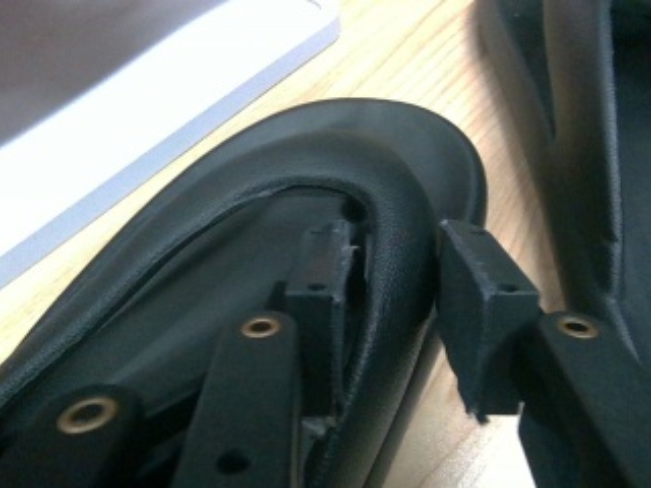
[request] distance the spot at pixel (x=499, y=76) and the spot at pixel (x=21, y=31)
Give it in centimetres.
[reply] 26.5 cm
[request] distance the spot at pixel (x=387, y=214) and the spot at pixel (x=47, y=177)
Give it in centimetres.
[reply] 16.0 cm
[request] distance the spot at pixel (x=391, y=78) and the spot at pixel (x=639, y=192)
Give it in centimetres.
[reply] 12.3 cm
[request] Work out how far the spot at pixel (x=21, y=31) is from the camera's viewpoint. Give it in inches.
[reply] 10.3 in
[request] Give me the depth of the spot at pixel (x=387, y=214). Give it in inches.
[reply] 4.3 in
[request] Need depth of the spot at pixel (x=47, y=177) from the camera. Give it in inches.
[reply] 7.7 in
